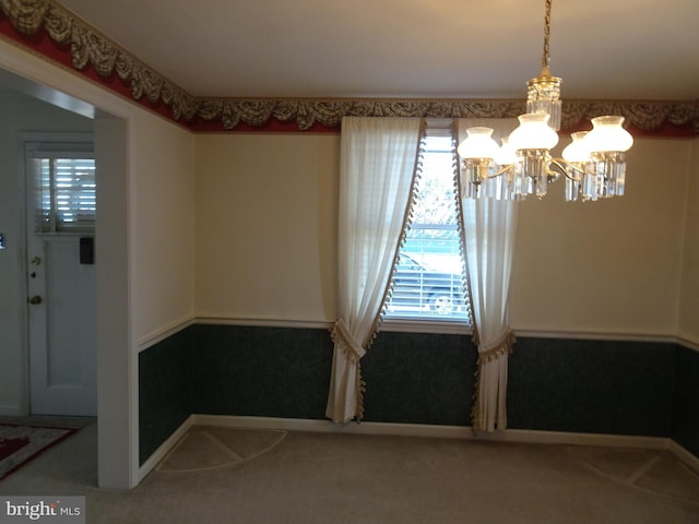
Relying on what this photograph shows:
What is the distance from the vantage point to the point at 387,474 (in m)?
2.96

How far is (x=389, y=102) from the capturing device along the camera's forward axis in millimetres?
3355

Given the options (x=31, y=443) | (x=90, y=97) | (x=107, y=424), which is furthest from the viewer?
(x=31, y=443)

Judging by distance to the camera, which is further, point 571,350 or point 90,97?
point 571,350

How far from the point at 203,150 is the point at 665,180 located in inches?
139

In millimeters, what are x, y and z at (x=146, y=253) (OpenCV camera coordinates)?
(-1315, -53, 2867)

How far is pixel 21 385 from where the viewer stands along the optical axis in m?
3.64

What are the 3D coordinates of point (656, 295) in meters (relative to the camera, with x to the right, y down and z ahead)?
(2.32, 0.25, 3.34)

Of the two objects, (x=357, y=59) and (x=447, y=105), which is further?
(x=447, y=105)

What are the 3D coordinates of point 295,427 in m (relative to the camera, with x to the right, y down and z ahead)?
(-0.44, 1.34, 3.57)

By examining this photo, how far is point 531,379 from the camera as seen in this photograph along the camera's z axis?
3408 mm

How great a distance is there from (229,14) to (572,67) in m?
1.97

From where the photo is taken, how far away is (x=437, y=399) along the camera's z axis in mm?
3484

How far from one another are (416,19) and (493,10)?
34 cm

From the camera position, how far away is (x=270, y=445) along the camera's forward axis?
330 cm

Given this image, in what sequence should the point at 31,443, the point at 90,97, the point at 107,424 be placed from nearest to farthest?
the point at 90,97 < the point at 107,424 < the point at 31,443

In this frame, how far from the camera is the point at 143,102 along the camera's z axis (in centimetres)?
280

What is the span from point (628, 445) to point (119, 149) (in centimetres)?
413

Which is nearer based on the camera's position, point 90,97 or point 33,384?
point 90,97

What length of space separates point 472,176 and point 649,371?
8.72 feet

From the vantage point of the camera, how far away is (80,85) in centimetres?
221

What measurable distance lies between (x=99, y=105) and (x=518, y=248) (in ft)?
9.55

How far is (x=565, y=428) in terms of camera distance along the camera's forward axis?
11.2 feet
